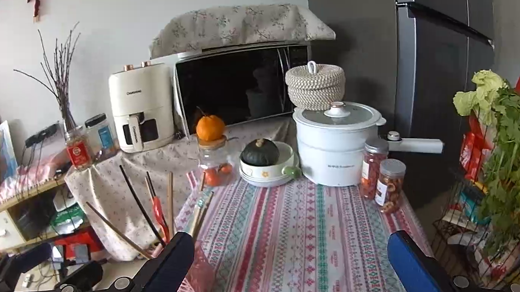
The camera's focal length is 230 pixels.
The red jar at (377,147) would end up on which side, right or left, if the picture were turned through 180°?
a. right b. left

b. left

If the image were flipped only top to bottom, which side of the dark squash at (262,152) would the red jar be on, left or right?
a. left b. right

b. right

